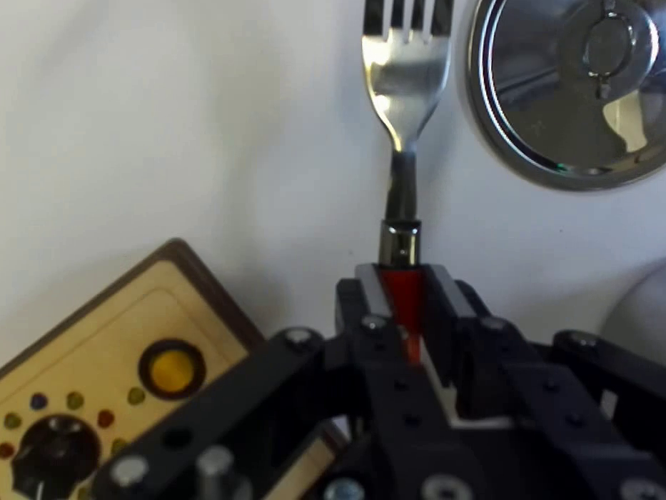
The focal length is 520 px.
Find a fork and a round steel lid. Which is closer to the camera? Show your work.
Fork: pixel (405, 59), depth ≈ 15.9 cm
Round steel lid: pixel (605, 61), depth ≈ 18.9 cm
Compare the depths: 15.9 < 18.9
Answer: fork
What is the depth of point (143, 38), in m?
0.188
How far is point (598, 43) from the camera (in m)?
0.187
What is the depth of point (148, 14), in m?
0.186
